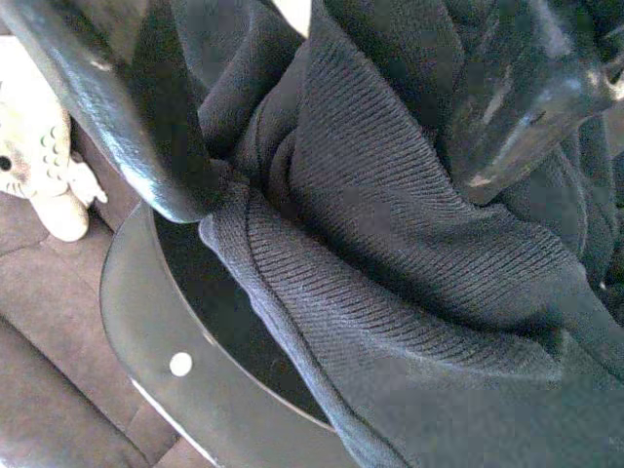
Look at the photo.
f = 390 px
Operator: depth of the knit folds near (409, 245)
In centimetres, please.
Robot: 9.4 cm
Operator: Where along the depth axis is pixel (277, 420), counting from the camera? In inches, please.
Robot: 13.4 in
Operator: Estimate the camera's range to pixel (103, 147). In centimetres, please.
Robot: 6.5 cm
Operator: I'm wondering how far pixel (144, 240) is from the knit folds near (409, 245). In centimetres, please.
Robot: 34.6 cm
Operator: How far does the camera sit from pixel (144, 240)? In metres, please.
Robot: 0.384 m
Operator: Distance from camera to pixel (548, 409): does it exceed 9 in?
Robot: no
